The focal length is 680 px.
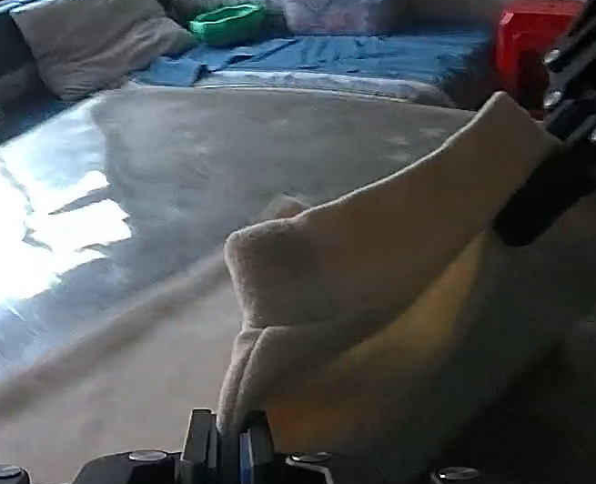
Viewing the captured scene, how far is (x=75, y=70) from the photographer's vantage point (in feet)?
7.382

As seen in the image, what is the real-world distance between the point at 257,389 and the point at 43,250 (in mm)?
373

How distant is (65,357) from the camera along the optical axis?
0.351m

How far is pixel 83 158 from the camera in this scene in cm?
64.3

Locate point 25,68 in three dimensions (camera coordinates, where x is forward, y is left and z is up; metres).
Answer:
(2.240, 0.972, 0.635)

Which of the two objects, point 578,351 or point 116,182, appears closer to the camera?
point 578,351

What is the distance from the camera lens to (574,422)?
0.881 ft

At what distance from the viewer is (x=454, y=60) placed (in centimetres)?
183.8

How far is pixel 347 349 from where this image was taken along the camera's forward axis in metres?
0.166

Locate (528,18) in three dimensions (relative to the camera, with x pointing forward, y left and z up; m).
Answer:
(1.727, -0.647, 0.616)

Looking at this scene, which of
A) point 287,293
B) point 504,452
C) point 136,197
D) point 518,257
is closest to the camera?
point 287,293

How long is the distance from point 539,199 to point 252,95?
56.7 cm

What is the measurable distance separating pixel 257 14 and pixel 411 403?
234.8cm

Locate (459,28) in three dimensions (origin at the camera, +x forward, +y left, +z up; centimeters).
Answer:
(211.7, -54.5, 70.3)

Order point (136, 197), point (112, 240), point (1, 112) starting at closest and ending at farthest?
point (112, 240), point (136, 197), point (1, 112)

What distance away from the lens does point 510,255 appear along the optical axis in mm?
223

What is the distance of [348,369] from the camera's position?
0.546ft

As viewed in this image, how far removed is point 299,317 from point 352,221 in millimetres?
29

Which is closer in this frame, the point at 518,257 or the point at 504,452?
the point at 518,257

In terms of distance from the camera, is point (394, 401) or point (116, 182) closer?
point (394, 401)

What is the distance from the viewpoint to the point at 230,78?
1.992 metres

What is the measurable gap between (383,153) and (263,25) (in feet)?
6.539

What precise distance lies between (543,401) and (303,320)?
0.171 meters
